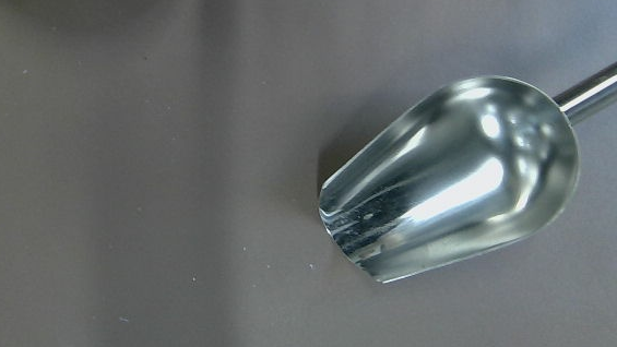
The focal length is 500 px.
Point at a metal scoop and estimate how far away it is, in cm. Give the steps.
Location: (472, 170)
Endpoints: (322, 220), (572, 131)
Size in pixels = sqrt((572 - 322)^2 + (220 - 131)^2) = 265 px
Real size ≈ 14.9 cm
Distance = focal length * real size / size in pixels = 500 * 14.9 / 265 = 28.1 cm
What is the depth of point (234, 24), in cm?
32.4
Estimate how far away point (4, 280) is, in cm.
32.3
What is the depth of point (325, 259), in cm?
32.0
